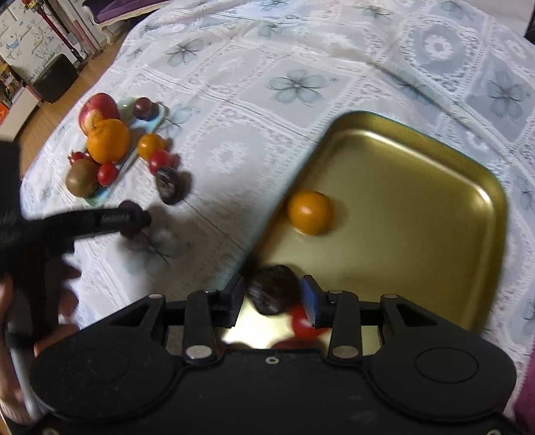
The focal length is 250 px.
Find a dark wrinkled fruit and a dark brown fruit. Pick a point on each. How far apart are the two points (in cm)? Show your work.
Dark wrinkled fruit: pixel (274, 287), depth ≈ 19.0 cm
Dark brown fruit: pixel (80, 181), depth ≈ 27.6 cm
Difference in the image plane ≈ 29.8 cm
Depth difference = 27.6 − 19.0 = 8.6 cm
Distance = √(difference in the image plane² + depth difference²) = √(29.8² + 8.6²) = 31.0 cm
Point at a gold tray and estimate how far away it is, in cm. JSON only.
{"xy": [418, 230], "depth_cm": 20.7}
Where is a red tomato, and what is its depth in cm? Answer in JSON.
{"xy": [106, 174], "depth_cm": 28.5}
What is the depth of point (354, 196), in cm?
23.0
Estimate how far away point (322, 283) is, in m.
0.208
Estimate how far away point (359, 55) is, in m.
0.278
